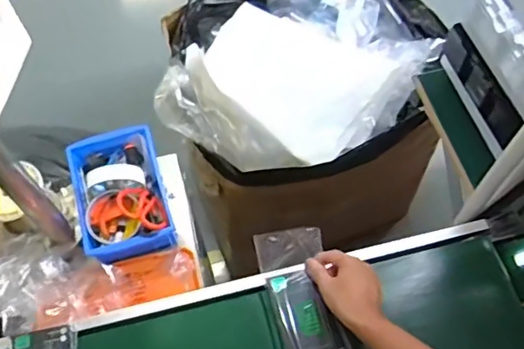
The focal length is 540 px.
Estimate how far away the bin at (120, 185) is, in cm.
85.7
